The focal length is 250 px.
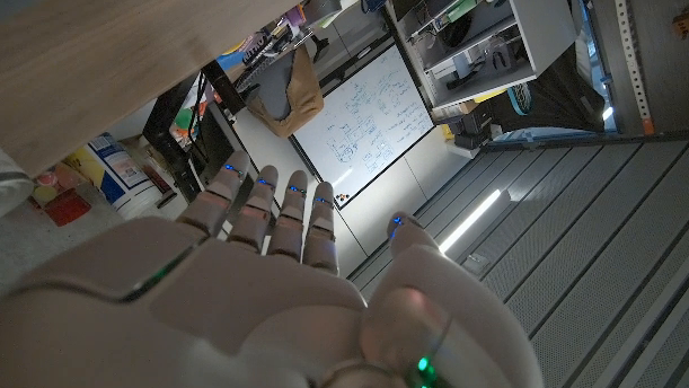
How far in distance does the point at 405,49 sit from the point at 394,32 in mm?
163

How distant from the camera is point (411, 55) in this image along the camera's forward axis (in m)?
2.290

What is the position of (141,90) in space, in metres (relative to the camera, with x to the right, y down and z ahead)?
(-0.290, -0.135, 0.345)

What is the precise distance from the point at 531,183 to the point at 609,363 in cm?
129.1

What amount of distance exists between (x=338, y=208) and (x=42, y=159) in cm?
182.5

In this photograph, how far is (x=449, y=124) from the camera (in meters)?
2.513

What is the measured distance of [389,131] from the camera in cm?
221.5

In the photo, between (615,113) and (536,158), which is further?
(536,158)

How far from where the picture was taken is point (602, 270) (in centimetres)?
130.5

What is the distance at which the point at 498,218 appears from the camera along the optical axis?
1.964 m

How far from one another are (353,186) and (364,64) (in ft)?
3.062

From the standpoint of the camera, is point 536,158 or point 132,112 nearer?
point 132,112

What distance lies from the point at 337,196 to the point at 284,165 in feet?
1.815

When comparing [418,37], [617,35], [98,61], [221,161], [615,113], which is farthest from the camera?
[418,37]

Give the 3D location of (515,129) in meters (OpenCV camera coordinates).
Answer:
(1.502, -0.525, 2.280)

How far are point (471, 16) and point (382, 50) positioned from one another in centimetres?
69.6

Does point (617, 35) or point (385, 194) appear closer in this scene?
point (617, 35)

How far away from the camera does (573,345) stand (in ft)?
3.748

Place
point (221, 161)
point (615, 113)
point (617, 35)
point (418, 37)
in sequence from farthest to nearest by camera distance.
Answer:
point (418, 37)
point (615, 113)
point (617, 35)
point (221, 161)

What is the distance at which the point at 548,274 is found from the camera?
56.72 inches

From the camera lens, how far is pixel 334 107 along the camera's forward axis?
6.612 ft

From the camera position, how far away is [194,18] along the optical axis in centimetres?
29.3

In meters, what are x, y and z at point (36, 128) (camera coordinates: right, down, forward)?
(-0.346, -0.068, 0.266)
